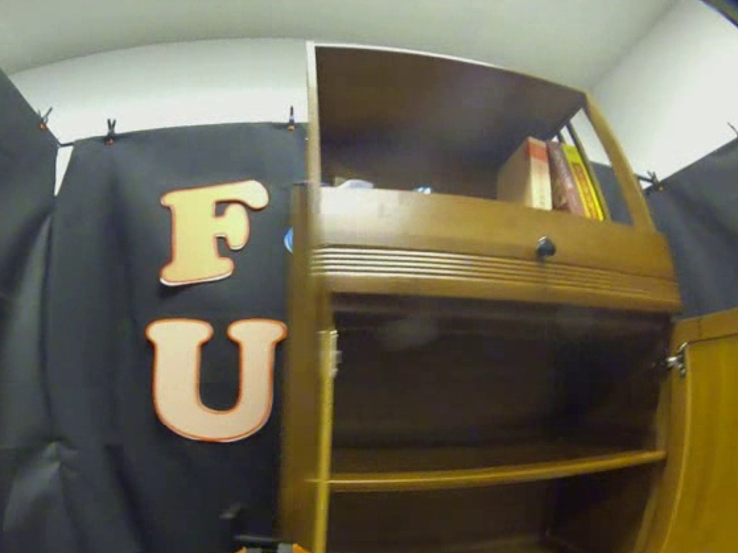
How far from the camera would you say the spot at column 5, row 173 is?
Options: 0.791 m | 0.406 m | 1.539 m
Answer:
0.791 m
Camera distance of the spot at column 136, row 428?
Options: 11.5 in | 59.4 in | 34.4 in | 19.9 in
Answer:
34.4 in
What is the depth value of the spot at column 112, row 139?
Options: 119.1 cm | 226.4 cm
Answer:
119.1 cm
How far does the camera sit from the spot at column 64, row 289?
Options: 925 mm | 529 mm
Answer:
925 mm
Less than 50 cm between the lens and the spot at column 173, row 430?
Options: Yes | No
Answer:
No
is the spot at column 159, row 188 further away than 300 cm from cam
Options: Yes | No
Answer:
No
